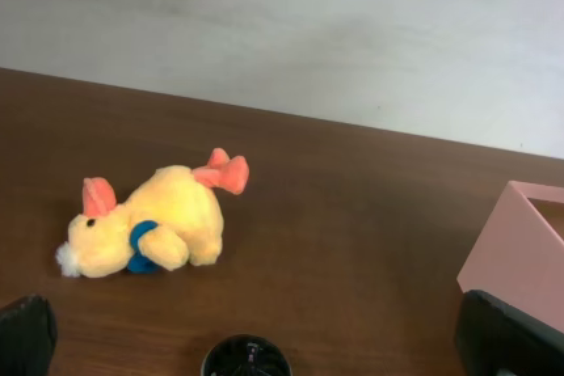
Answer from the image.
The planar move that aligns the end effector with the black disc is 6 millimetres to the left and 136 millimetres down.
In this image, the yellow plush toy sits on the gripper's left.
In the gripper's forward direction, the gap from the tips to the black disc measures 91 millimetres.
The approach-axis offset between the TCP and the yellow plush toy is 177 millimetres.
